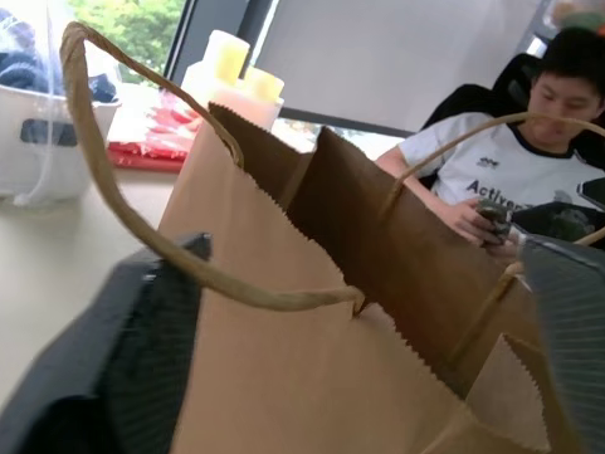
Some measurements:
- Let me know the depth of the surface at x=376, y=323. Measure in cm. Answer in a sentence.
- The camera is 13.4 centimeters from the surface at x=376, y=323.
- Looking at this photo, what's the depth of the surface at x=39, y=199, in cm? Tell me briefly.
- About 37.7 centimeters.
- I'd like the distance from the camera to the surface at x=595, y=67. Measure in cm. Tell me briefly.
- Roughly 96.0 centimeters from the viewpoint.
